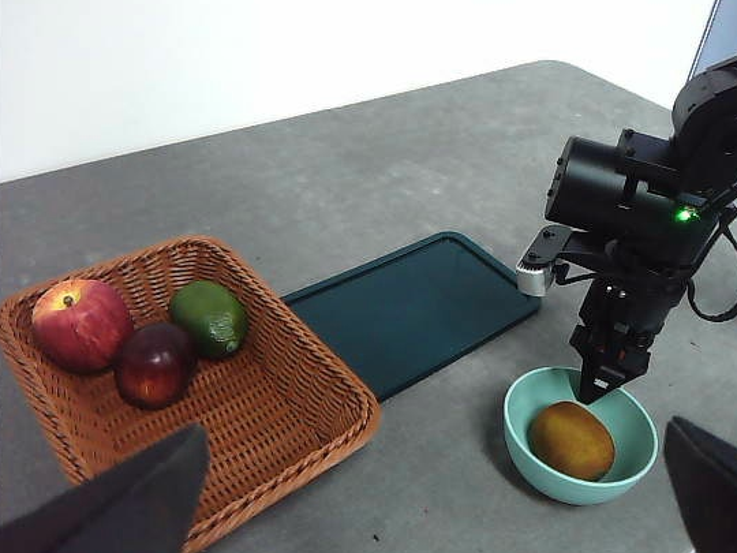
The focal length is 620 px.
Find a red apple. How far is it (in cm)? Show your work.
Position in the image: (81, 321)
Edges: (55, 362), (106, 283)
Size in pixels = sqrt((106 - 55)^2 + (362 - 283)^2) = 94 px
Real size: about 7.2 cm
Depth = focal length * real size / size in pixels = 620 * 7.2 / 94 = 47.5 cm
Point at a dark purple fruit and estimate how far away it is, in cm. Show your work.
Position in the image: (153, 365)
Edges: (135, 406), (175, 326)
Size in pixels = sqrt((175 - 135)^2 + (406 - 326)^2) = 89 px
Real size: about 6.9 cm
Depth = focal length * real size / size in pixels = 620 * 6.9 / 89 = 48.1 cm
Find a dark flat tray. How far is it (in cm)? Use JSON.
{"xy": [408, 309], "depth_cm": 64.2}
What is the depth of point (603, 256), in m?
0.450
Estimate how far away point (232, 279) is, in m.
0.573
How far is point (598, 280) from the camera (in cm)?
47.3
